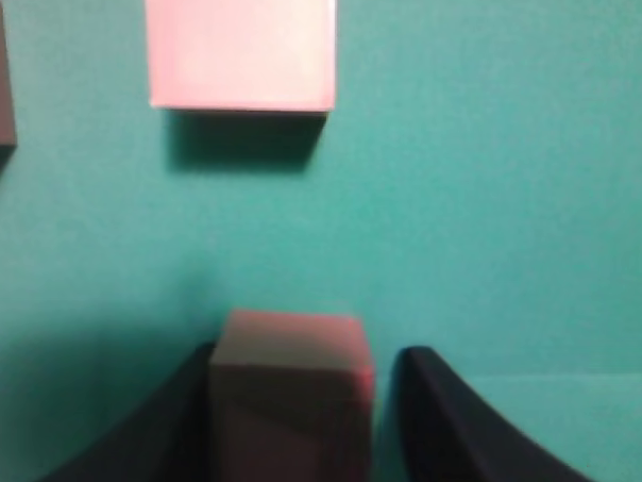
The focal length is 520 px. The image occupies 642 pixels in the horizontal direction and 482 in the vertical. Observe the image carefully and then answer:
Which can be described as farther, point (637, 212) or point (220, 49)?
point (637, 212)

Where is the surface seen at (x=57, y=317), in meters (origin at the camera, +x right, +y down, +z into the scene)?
(-0.061, 0.018, 0.122)

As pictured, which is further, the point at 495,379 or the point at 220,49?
the point at 495,379

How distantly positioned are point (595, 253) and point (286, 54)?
86 millimetres

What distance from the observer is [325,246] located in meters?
0.120

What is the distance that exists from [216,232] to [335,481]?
0.188 ft

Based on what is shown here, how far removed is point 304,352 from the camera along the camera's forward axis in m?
0.099

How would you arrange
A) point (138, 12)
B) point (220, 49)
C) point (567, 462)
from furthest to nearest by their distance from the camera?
point (567, 462) > point (138, 12) > point (220, 49)

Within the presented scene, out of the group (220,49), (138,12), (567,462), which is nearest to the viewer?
(220,49)

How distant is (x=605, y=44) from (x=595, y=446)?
0.096m

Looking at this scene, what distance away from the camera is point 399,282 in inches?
4.83

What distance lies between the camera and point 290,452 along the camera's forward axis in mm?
96

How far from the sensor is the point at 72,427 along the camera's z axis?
12.8 cm

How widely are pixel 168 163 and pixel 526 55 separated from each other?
82 mm

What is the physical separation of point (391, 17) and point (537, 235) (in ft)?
0.194

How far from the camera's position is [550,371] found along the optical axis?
128mm

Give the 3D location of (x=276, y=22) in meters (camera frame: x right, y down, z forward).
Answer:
(-0.007, -0.035, 0.083)

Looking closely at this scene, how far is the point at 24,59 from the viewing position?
0.367 ft

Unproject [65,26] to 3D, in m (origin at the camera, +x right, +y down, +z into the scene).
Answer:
(-0.054, -0.046, 0.110)

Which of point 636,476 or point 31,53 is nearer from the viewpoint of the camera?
point 31,53

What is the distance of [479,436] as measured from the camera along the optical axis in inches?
3.19

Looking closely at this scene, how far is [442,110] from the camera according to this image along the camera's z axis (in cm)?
11.6

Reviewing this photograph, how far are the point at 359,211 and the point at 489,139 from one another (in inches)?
1.30
